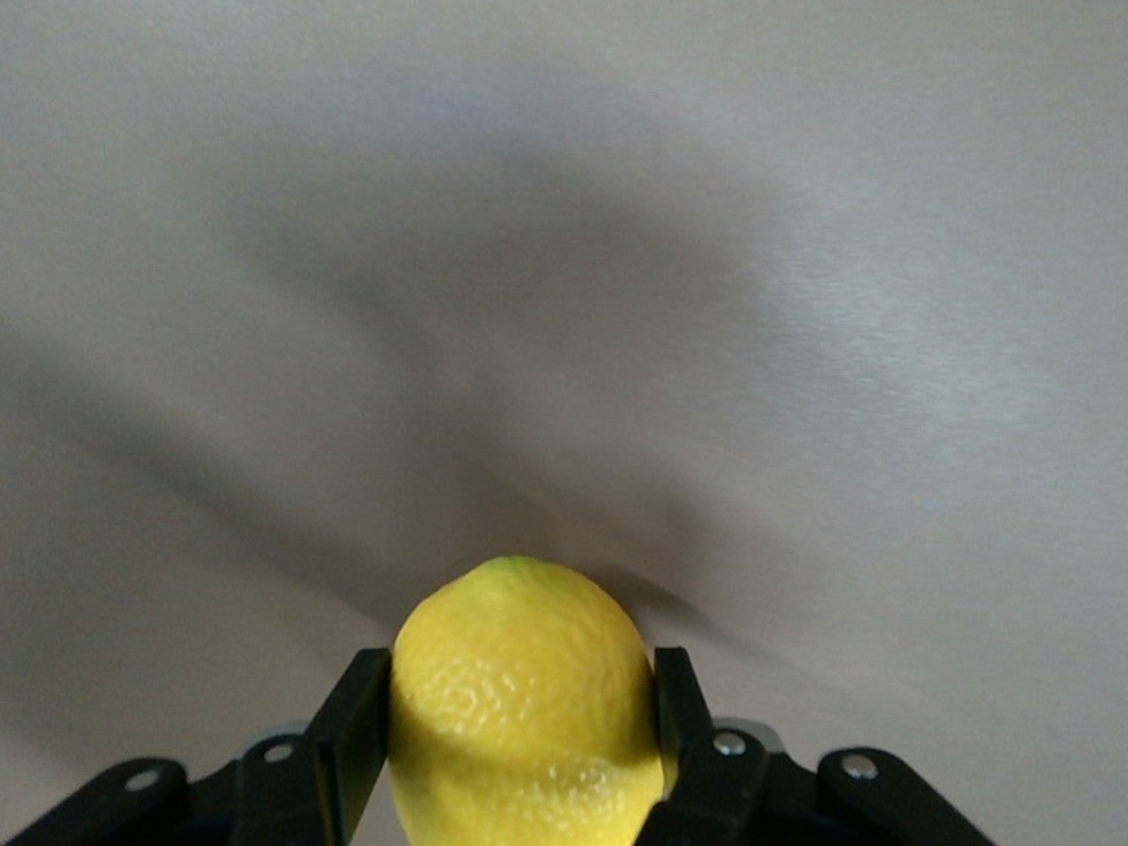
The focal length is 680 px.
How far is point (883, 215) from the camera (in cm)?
14.7
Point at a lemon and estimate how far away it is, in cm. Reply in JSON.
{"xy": [522, 739], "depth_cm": 12.3}
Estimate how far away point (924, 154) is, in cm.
14.4
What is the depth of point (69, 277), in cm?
17.1
